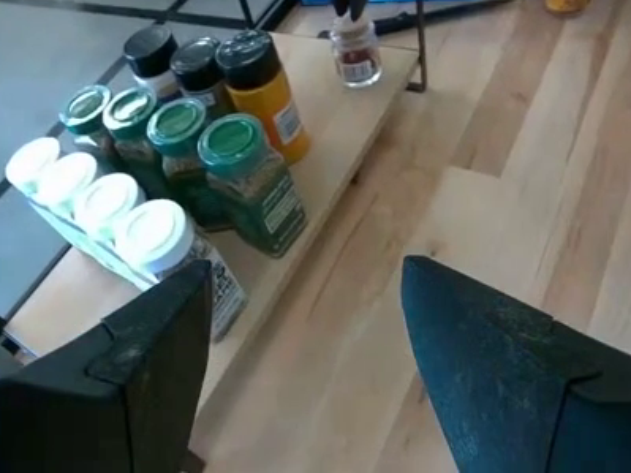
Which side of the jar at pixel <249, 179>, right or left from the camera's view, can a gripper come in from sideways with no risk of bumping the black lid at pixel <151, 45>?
right

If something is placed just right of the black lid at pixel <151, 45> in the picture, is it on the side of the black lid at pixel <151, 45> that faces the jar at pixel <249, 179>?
yes

